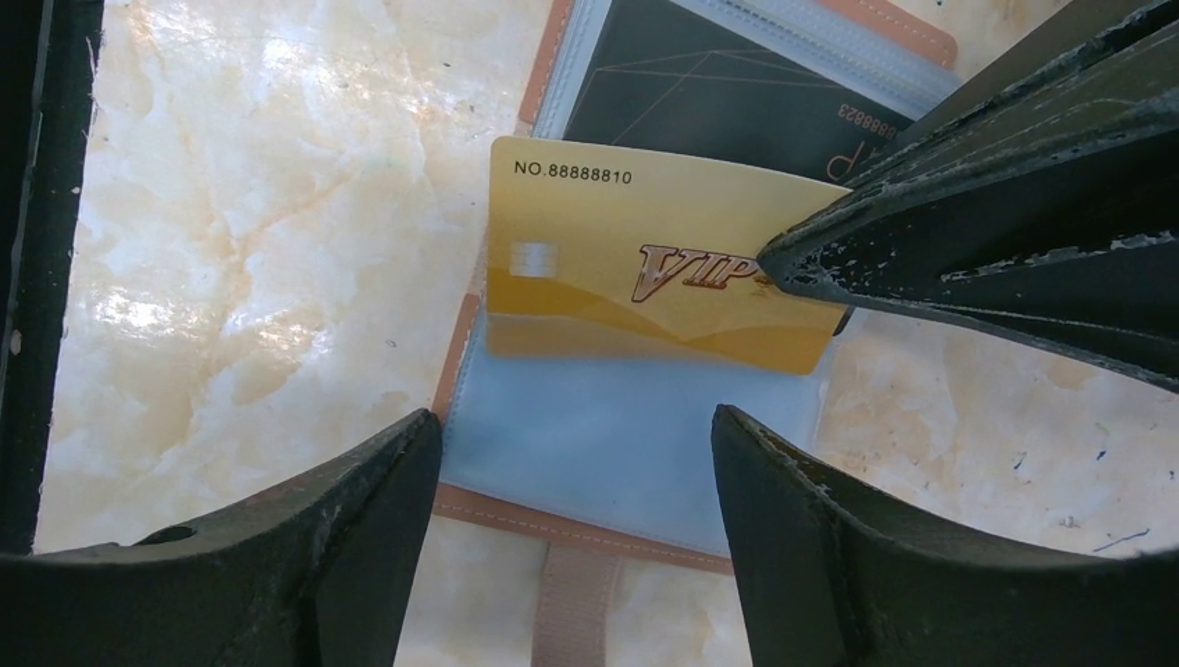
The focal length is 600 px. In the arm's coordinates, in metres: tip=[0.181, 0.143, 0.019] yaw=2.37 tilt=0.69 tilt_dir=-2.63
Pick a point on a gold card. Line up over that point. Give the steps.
Gold card: pixel (627, 229)
Spot straight below the gripper: (568, 411)
Error right in the picture ≈ 0.009 m
Error up in the picture ≈ 0.047 m
Picture right, in the arm's axes = (cos(yaw), sin(yaw)) = (cos(2.37), sin(2.37)) = (-0.717, 0.697)
Picture up, in the arm's axes = (-sin(yaw), cos(yaw)) = (-0.697, -0.717)
Move = error right * picture right + error up * picture up = 0.009 * (-0.717, 0.697) + 0.047 * (-0.697, -0.717) = (-0.039, -0.027) m
Goal = tip + move = (0.181, 0.143) + (-0.039, -0.027) = (0.142, 0.116) m
Distance to move = sqrt((-0.039)^2 + (-0.027)^2) = 0.047 m
Lined up to begin with (within 0.02 m)? 0.047 >= 0.02, so no
